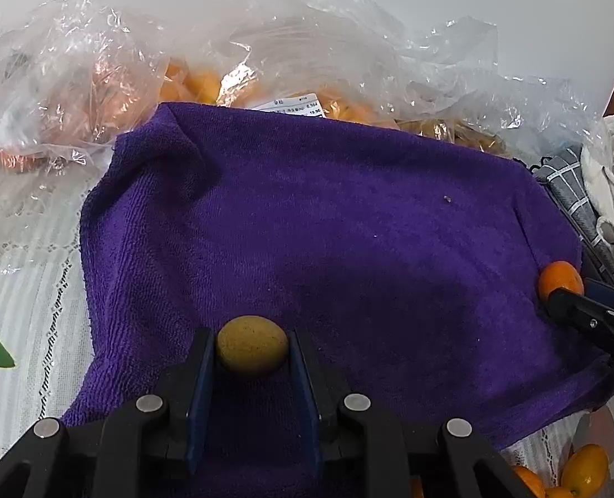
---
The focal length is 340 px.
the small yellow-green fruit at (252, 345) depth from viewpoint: 4.3 inches
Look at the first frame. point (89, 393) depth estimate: 3.0 inches
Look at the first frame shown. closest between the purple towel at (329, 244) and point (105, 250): point (105, 250)
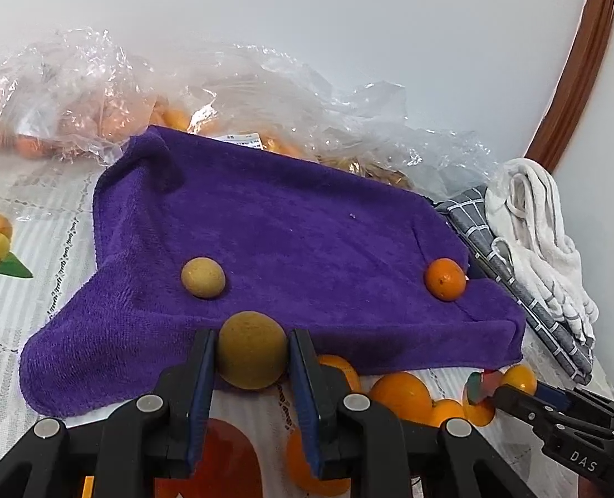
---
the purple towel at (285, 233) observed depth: 11.1 inches
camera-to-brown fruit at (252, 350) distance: 4.3 inches
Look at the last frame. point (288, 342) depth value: 4.5 inches
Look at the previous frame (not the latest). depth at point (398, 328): 6.4 inches
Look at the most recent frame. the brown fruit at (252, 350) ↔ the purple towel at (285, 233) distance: 7.1 inches
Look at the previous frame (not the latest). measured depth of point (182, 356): 4.3 inches
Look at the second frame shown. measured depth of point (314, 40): 14.7 inches
